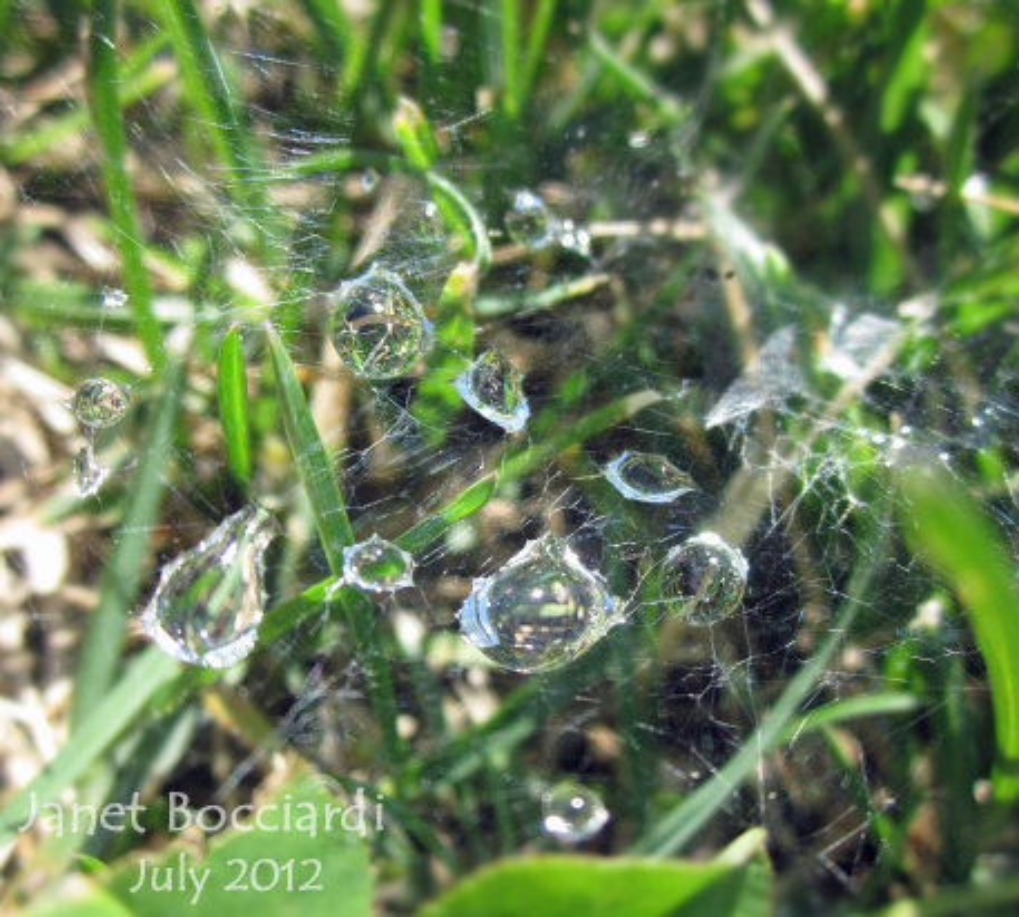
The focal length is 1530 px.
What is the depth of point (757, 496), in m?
0.07
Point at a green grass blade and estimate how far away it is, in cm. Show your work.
Pixel: (333, 536)
Edges: (270, 326), (400, 755)
Span in the image = sqrt((400 - 270)^2 + (755 - 326)^2) = 448 px
Physical span: about 1.9 cm
Distance = focal length * physical span / span in the image = 1530 * 1.9 / 448 = 6.5 cm
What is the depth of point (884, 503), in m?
0.07
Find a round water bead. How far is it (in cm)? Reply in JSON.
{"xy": [538, 610], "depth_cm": 6.3}
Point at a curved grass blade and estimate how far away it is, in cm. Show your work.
Pixel: (130, 549)
Edges: (76, 728), (188, 335)
Span in the image = sqrt((188 - 76)^2 + (728 - 335)^2) = 409 px
Physical span: about 1.8 cm
Distance = focal length * physical span / span in the image = 1530 * 1.8 / 409 = 6.7 cm
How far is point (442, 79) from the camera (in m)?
0.08
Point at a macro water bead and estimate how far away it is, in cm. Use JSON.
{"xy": [215, 594], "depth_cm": 6.4}
